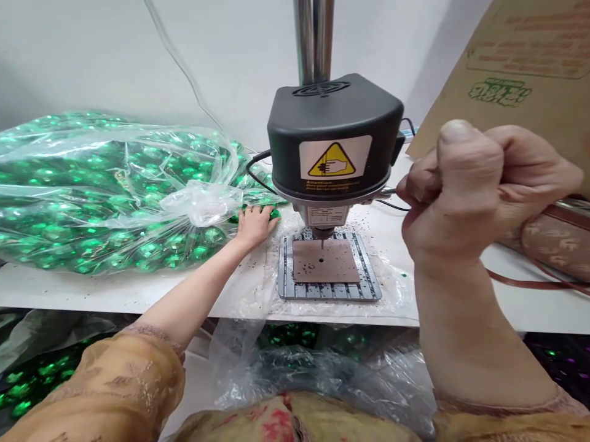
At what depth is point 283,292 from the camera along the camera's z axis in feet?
1.14

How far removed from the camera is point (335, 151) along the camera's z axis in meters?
0.11

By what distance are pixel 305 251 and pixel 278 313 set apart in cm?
15.5

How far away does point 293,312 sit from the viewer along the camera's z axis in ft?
1.11

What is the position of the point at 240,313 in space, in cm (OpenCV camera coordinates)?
(-9.9, 22.3, 33.7)

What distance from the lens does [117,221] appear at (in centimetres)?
32.5

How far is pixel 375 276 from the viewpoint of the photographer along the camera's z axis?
0.36 metres

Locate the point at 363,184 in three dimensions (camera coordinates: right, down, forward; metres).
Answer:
(0.045, -0.033, 0.138)

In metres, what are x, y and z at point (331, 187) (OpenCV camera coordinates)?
(0.024, -0.030, 0.135)

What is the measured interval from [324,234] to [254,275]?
222 mm

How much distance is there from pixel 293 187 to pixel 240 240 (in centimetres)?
25.2

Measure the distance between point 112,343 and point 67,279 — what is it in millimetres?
469

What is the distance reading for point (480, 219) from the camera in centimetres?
11.6

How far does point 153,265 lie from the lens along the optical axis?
0.38 meters

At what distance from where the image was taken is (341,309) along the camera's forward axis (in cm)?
34.0

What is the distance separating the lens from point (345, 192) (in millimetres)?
139

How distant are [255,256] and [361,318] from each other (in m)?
0.24
